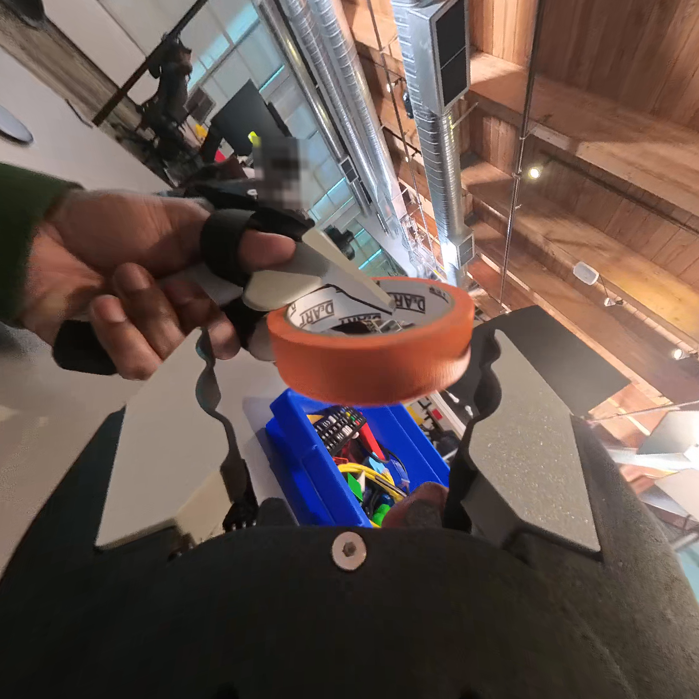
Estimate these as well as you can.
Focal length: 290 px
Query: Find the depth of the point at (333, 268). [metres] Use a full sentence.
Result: Seen from the camera, the point at (333, 268) lies at a depth of 0.159 metres.
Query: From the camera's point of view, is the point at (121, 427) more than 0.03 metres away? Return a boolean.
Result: true
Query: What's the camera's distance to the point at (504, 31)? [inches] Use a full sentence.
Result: The range from the camera to the point at (504, 31) is 100.6 inches.
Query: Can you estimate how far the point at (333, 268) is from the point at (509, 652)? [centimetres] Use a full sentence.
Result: The distance from the point at (509, 652) to the point at (333, 268) is 15.0 centimetres.
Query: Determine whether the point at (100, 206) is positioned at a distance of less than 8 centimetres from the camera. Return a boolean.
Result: false
